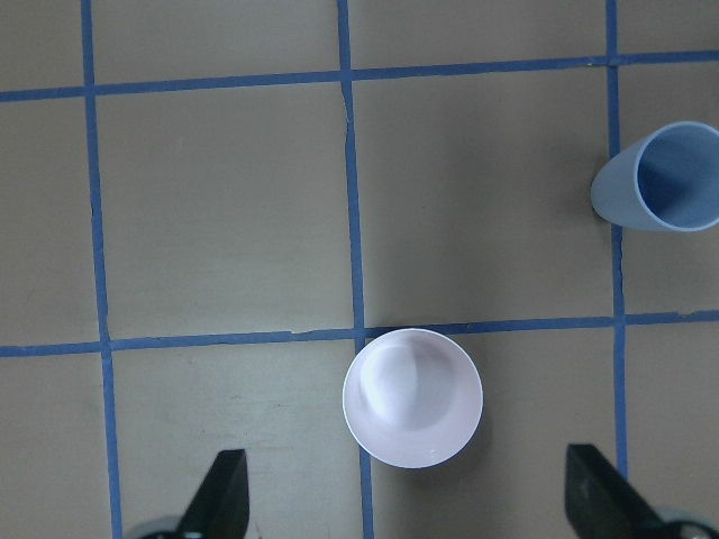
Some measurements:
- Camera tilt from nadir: 2°
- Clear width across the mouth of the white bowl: 11 cm
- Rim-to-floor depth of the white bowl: 4 cm
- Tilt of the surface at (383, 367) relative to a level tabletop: 6°
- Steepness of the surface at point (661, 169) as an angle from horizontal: 79°
